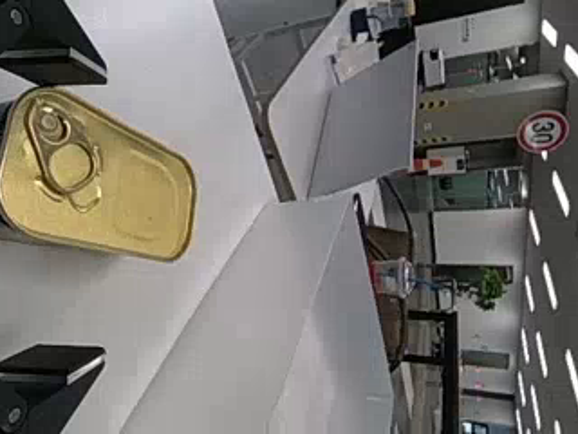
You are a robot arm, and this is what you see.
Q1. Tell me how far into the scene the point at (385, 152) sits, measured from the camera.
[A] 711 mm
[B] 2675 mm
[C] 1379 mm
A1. [A]

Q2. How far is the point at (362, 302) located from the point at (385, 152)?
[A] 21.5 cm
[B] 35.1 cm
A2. [B]

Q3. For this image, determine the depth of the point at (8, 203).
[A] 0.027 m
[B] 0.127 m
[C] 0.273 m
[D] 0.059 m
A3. [B]

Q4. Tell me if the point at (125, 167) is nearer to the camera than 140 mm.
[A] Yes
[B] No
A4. [B]

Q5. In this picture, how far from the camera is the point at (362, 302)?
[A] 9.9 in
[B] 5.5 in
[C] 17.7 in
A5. [C]

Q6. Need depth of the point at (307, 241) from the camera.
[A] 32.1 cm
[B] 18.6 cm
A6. [A]

